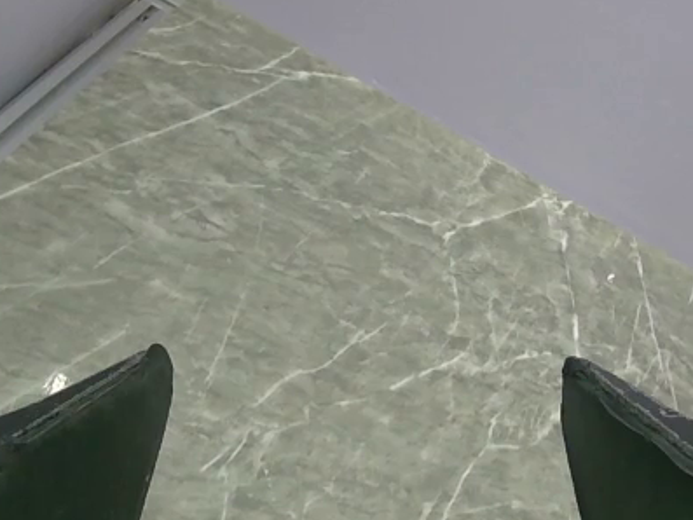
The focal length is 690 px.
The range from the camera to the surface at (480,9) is 64.2 cm.
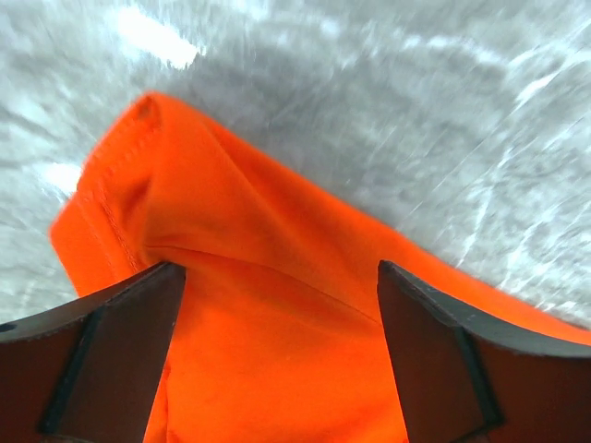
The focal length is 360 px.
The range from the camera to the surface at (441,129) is 16.5 cm.
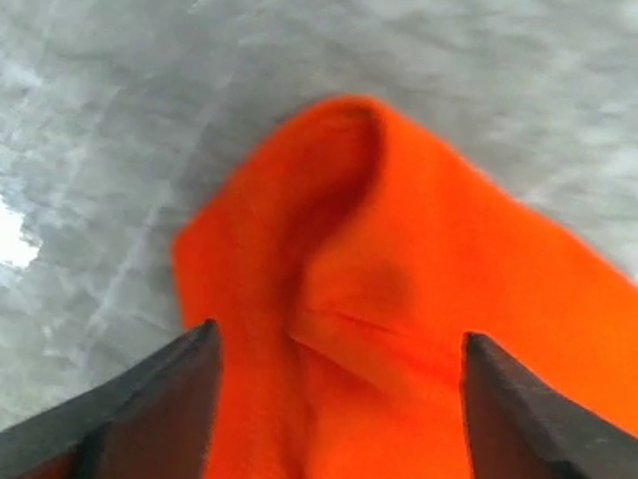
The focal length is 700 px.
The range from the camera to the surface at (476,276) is 21.2 cm.
